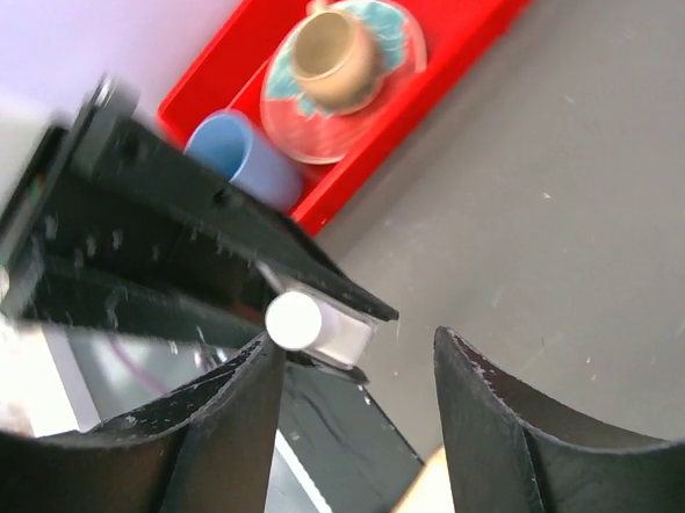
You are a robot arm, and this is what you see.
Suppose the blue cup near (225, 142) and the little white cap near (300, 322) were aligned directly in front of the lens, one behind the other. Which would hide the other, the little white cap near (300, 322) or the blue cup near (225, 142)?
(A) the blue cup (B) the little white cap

(B)

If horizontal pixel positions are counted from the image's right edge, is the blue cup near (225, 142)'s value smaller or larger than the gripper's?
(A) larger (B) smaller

(A)

